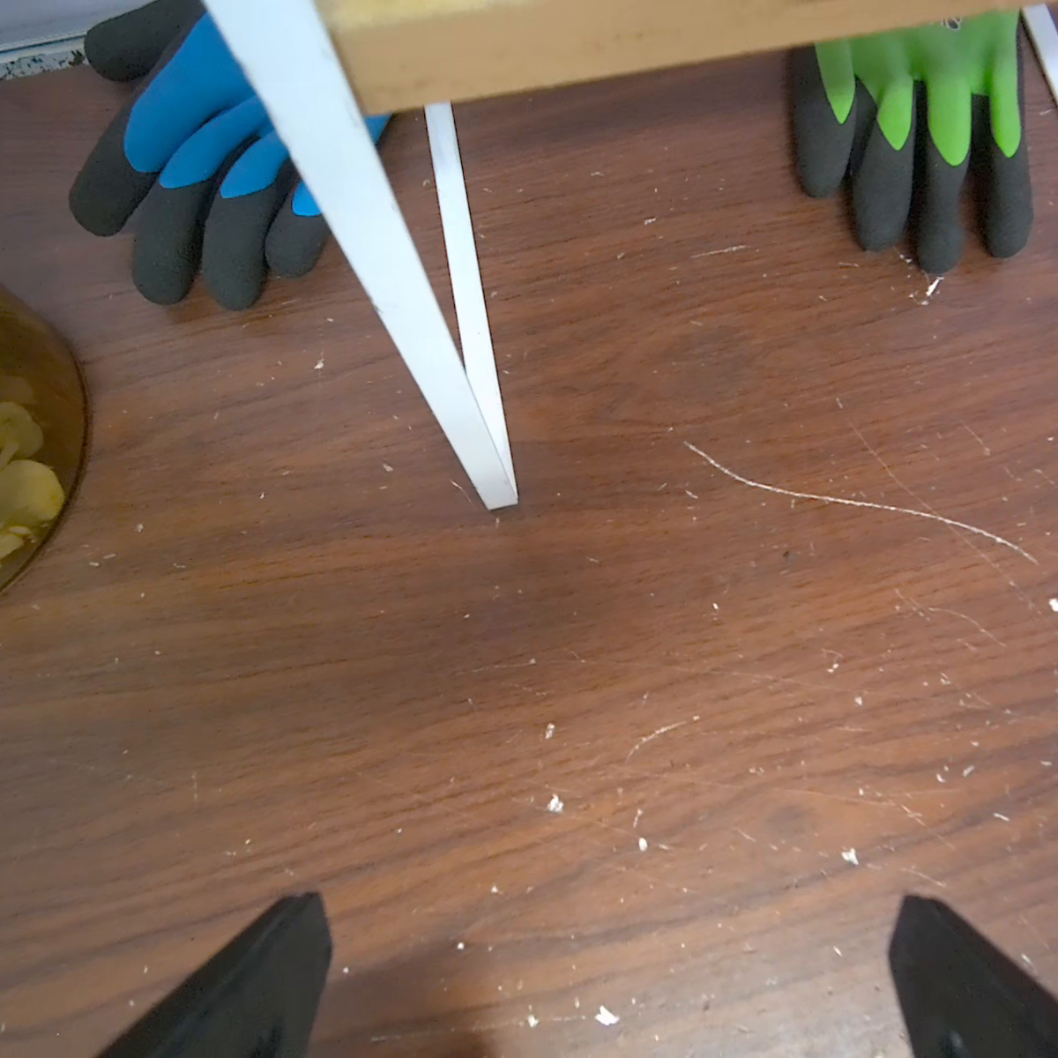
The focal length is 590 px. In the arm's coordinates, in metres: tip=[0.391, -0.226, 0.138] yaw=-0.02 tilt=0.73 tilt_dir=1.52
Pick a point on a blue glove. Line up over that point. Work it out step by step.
Blue glove: pixel (187, 160)
Where the gripper would land: (588, 818)
Error right in the picture ≈ -0.159 m
Error up in the picture ≈ 0.231 m
Picture right, in the arm's axes = (cos(yaw), sin(yaw)) = (cos(-0.02), sin(-0.02)) = (1.000, -0.020)
Picture up, in the arm's axes = (-sin(yaw), cos(yaw)) = (0.020, 1.000)
Move = error right × picture right + error up × picture up = -0.159 × (1.000, -0.020) + 0.231 × (0.020, 1.000) = (-0.154, 0.234) m
Target = tip + move = (0.391, -0.226) + (-0.154, 0.234) = (0.237, 0.008) m
Length of the move = √((-0.154)² + 0.234²) = 0.280 m
Lined up before moving (within 0.02 m)? 0.280 ≥ 0.02, so no
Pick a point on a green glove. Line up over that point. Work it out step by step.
Green glove: pixel (945, 68)
Where the gripper would land: (588, 818)
Error right in the picture ≈ 0.145 m
Error up in the picture ≈ 0.273 m
Picture right, in the arm's axes = (cos(yaw), sin(yaw)) = (cos(-0.02), sin(-0.02)) = (1.000, -0.020)
Picture up, in the arm's axes = (-sin(yaw), cos(yaw)) = (0.020, 1.000)
Move = error right × picture right + error up × picture up = 0.145 × (1.000, -0.020) + 0.273 × (0.020, 1.000) = (0.150, 0.270) m
Target = tip + move = (0.391, -0.226) + (0.150, 0.270) = (0.541, 0.044) m
Length of the move = √(0.150² + 0.270²) = 0.309 m
Lined up before moving (within 0.02 m)? 0.309 ≥ 0.02, so no
